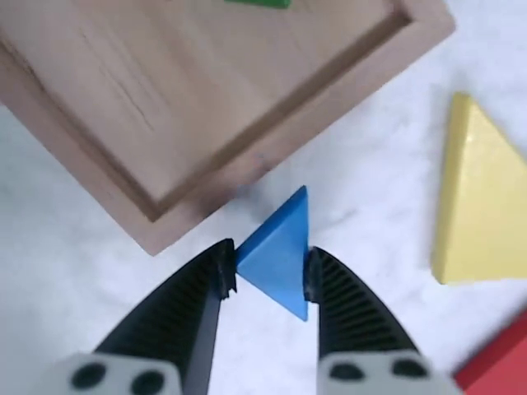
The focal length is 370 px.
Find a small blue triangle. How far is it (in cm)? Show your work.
Position in the image: (277, 246)
Edges: (236, 253), (307, 253)
Size in pixels = 307 - 236 = 71 px
Real size: about 2.4 cm
Depth = focal length * real size / size in pixels = 370 * 2.4 / 71 = 12.5 cm
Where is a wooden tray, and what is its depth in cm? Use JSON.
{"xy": [123, 192], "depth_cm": 14.4}
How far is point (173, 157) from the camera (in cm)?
14.3
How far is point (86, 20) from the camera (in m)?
0.123
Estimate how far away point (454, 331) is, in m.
0.185
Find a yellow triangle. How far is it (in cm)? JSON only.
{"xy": [482, 206], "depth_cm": 14.9}
